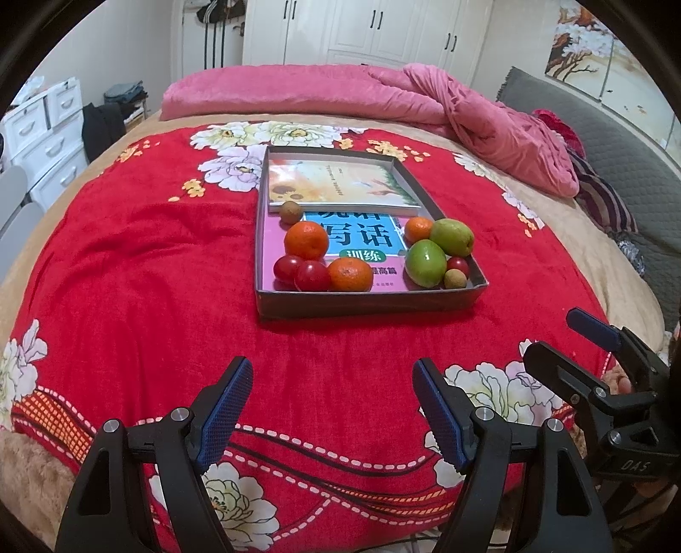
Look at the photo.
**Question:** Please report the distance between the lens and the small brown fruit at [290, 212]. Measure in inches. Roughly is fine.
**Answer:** about 11 inches

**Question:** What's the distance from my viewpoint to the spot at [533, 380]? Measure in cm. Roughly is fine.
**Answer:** about 20 centimetres

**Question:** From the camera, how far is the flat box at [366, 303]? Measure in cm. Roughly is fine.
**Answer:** about 21 centimetres

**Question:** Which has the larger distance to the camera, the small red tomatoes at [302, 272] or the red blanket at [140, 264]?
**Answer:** the red blanket

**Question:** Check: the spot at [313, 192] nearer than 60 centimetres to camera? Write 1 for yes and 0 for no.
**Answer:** 1

